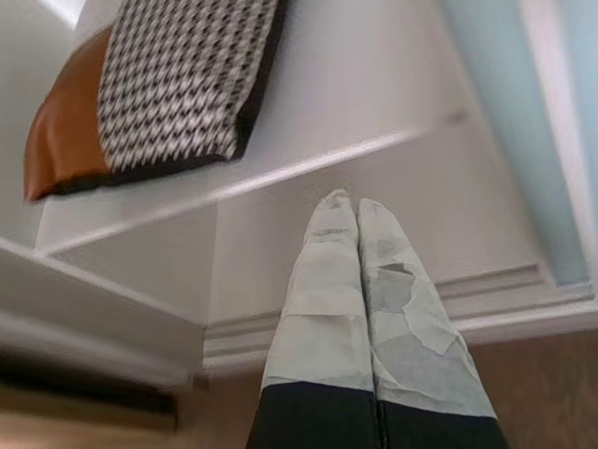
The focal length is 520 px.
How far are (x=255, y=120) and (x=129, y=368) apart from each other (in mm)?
687

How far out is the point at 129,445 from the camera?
126.8cm

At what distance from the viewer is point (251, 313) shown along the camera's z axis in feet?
3.723

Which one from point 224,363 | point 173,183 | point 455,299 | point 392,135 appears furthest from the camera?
point 224,363

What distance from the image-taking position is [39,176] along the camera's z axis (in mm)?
734

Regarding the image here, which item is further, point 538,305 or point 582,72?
point 538,305

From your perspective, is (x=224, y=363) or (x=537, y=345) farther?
(x=224, y=363)

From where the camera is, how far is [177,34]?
64.3 cm

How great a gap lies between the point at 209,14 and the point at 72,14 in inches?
18.90

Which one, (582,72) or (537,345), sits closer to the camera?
(582,72)

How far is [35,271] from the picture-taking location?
87.0 cm

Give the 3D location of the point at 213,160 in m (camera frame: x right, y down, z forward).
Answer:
(-0.098, -0.074, 0.608)

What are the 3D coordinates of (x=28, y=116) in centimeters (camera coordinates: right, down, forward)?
(-45.6, -18.1, 88.6)

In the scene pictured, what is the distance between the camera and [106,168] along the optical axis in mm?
697

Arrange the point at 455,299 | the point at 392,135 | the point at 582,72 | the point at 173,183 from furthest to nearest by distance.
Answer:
the point at 455,299 > the point at 173,183 > the point at 392,135 > the point at 582,72

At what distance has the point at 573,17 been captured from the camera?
30.7cm

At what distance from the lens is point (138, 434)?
1.191m

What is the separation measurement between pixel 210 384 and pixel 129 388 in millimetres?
184

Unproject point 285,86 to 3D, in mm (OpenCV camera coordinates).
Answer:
(-17, -174, 666)

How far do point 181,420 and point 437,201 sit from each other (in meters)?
0.787

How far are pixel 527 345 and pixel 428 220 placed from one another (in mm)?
285

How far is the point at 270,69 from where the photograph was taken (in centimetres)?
67.3

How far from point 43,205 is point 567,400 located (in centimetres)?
92.9
